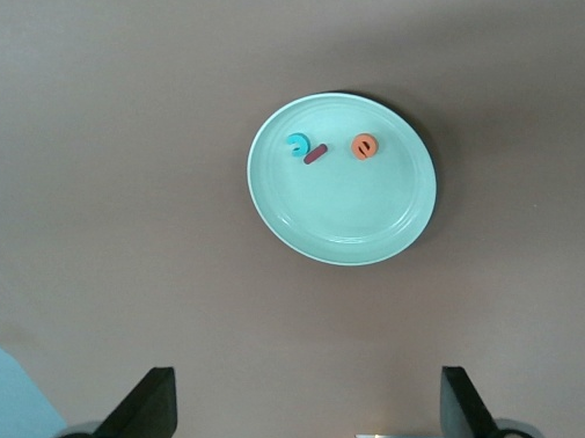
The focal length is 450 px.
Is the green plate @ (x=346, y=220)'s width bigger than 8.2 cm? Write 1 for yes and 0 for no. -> 1
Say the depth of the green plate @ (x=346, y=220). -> approximately 507 mm
